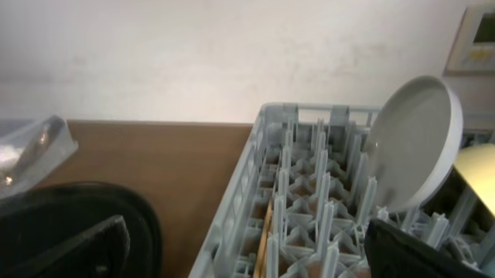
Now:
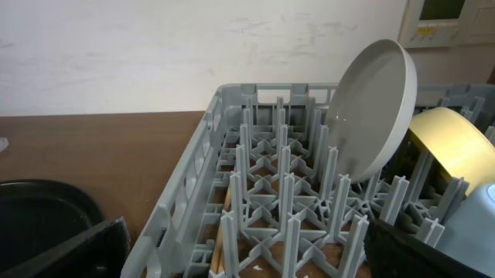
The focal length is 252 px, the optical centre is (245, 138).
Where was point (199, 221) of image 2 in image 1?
[242, 234]
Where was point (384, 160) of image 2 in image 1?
[424, 195]
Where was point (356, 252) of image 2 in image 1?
out of view
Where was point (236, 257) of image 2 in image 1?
[276, 274]
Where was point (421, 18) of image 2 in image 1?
[475, 41]
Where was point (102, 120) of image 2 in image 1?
[153, 128]
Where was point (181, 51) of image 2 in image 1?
[227, 68]
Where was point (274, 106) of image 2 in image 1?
[314, 126]
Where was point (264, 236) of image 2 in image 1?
[301, 255]
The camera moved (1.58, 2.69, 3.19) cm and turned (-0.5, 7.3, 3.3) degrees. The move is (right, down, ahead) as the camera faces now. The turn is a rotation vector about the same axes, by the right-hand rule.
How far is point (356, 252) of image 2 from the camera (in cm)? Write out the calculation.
Same point in image 1: out of view, so can't triangulate
Depth by eye: about 20.9 cm
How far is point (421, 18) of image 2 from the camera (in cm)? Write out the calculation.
Same point in image 1: (475, 41)
Lens distortion: small
With the camera's turn undone = (475, 41) rotated by (0.5, -7.3, -3.3) degrees = (417, 37)
Shift in y = 37 - 18 = 19 px
Pixels from centre = 37 - 138 = -101 px
Depth = (focal length * move down - pixels from centre * move ahead) / shift = (252 * 2.69 - (-101) * 3.19) / 19 = (677.88 - (-322.19)) / 19 = 1000.07 / 19 = 52.6 cm
